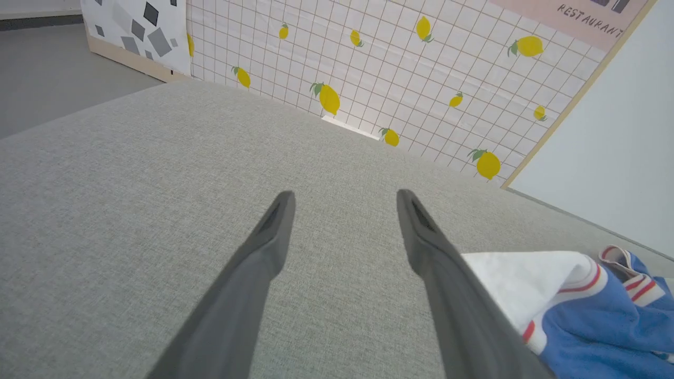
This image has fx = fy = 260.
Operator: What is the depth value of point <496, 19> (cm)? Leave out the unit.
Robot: 65.7
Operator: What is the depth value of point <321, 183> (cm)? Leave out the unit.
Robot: 26.8
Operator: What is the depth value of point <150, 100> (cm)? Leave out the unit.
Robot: 32.7
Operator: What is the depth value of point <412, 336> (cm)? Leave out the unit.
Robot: 17.0
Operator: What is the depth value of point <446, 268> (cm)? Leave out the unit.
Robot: 7.0
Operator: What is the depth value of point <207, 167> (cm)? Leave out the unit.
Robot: 24.6
